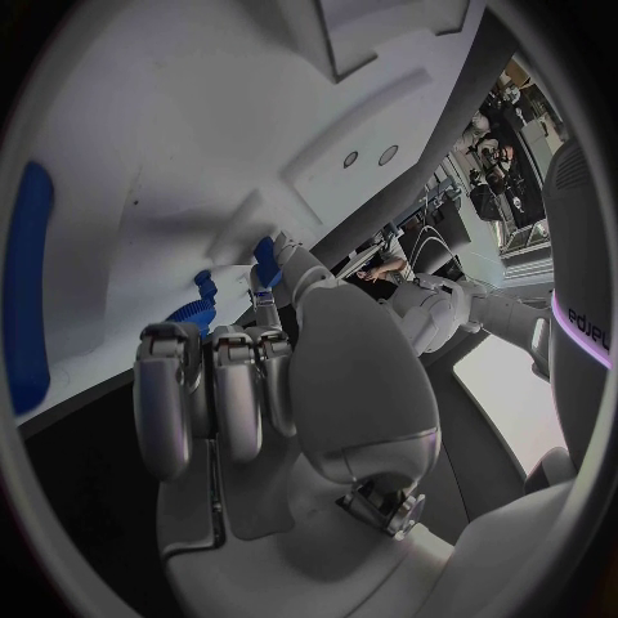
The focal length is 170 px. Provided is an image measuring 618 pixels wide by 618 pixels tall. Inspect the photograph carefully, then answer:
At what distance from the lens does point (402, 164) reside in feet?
0.497

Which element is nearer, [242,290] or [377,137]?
[377,137]

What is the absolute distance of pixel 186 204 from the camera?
0.062 m

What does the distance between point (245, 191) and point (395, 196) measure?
338mm

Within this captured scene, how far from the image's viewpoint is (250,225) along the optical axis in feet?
0.328

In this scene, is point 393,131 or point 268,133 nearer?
point 268,133

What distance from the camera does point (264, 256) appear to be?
0.125 meters

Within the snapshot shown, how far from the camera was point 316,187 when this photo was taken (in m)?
0.108

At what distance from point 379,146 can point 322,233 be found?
119 mm

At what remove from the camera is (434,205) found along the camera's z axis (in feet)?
3.366

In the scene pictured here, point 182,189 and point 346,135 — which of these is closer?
point 182,189

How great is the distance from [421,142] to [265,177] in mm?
178

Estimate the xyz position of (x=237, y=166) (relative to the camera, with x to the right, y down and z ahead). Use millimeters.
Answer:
(-30, -52, 66)

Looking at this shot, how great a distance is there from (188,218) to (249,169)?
0.035 metres

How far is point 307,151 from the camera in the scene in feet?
0.269

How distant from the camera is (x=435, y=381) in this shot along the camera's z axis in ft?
6.007

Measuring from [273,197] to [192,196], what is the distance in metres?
0.051

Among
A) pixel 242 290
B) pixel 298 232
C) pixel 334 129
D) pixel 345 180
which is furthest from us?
pixel 242 290

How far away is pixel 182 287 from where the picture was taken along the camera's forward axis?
0.369 feet

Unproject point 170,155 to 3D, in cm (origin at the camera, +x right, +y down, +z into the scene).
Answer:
(-4.6, -4.2, 4.0)

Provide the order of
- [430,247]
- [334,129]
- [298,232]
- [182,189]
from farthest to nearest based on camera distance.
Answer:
[430,247] > [298,232] > [334,129] > [182,189]

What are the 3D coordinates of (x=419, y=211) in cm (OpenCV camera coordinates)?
(88.7, -59.9, 109.0)
